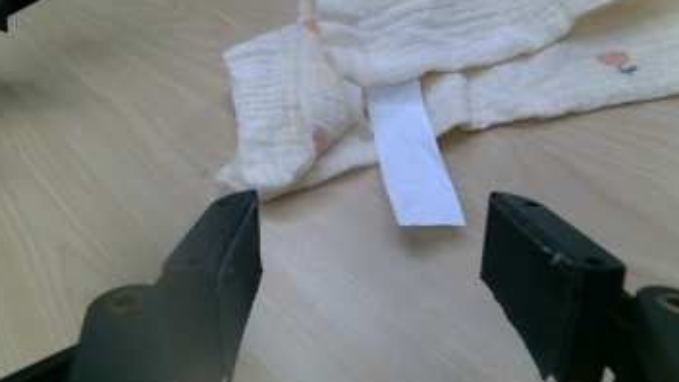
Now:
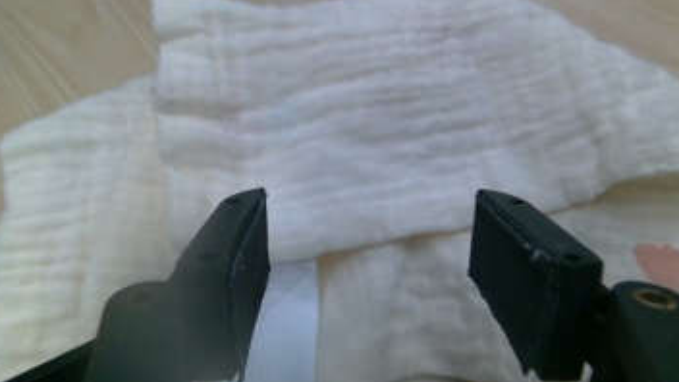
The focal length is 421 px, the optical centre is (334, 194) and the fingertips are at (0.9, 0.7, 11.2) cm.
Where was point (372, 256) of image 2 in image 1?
[449, 78]
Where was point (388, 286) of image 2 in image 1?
[461, 92]
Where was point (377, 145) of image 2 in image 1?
[439, 28]
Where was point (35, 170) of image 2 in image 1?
[246, 65]
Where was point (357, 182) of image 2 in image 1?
[433, 45]
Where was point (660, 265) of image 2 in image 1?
[612, 59]
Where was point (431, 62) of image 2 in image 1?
out of view
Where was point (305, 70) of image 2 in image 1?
out of view
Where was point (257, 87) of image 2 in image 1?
[367, 7]
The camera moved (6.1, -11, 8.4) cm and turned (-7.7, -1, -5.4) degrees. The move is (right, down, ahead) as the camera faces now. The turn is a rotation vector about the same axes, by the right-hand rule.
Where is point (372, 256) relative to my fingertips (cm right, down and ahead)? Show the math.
In image 1: (449, 78)
Lens distortion: small
Without the rotation = (449, 78) rotated by (7.7, 1, 5.4) degrees = (476, 26)
Parallax in y = 26 − 256 = -230 px
Pixels from centre = 26 − 194 = -168 px
Depth = (focal length × move down − pixels from centre × move ahead) / parallax = (421 × (-11) − (-168) × 8.4) / (-230) = (-4631 − (-1411.2)) / (-230) = -3219.8 / (-230) = 14.0 cm
Right of the camera = (x − centre x) × depth / focal length = (372 − 334) × 14.0 / 421 = 1.3 cm
Down from the camera = (y − centre y) × depth / focal length = (256 − 194) × 14.0 / 421 = 2.1 cm
Offset = (right, down, depth) − fingertips = (1.3, 2.1, 14.0) − (0.9, 0.7, 11.2) = (0.4, 1.4, 2.8) cm
Between the fingers? no
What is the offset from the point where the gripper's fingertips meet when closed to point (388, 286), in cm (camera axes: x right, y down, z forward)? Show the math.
In image 1: (461, 92)
Lens distortion: small
Without the rotation = (461, 92) rotated by (7.7, 1, 5.4) degrees = (487, 43)
Parallax in y = 43 − 286 = -243 px
Pixels from centre = 43 − 194 = -151 px
Depth = (focal length × move down − pixels from centre × move ahead) / parallax = (421 × (-11) − (-151) × 8.4) / (-243) = (-4631 − (-1268.4)) / (-243) = -3362.6 / (-243) = 13.8 cm
Right of the camera = (x − centre x) × depth / focal length = (388 − 334) × 13.8 / 421 = 1.8 cm
Down from the camera = (y − centre y) × depth / focal length = (286 − 194) × 13.8 / 421 = 3.0 cm
Offset = (right, down, depth) − fingertips = (1.8, 3.0, 13.8) − (0.9, 0.7, 11.2) = (0.9, 2.3, 2.6) cm
Between the fingers? no
